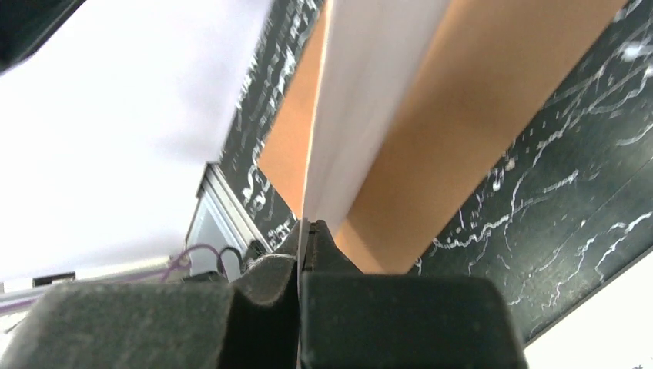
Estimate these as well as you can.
Please identify which of point (467, 241) and point (622, 257) is nearest the camera.
point (622, 257)

Please identify which of point (584, 177) and point (45, 31) is nearest the camera.
point (45, 31)

Please identify which of point (514, 207) and point (85, 161) is nearest the camera.
point (514, 207)

